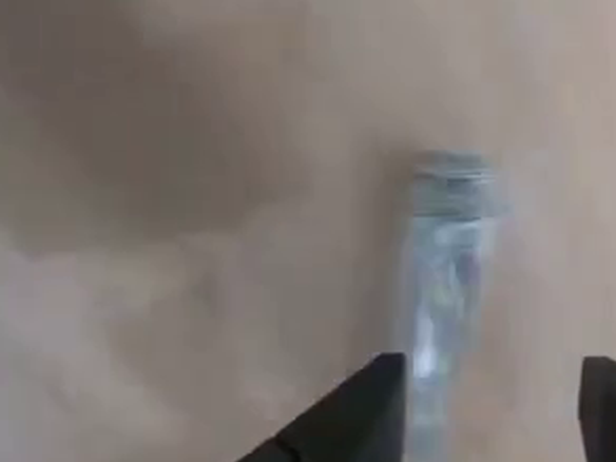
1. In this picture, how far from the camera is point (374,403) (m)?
It's roughly 0.083 meters from the lens.
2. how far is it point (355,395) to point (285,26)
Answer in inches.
About 3.2 inches.
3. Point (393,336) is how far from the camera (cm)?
I'd estimate 17.3 centimeters.
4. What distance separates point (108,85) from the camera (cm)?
Close to 13.4 centimeters.
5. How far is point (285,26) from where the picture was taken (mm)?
Looks like 140 millimeters.
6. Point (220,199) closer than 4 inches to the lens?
no
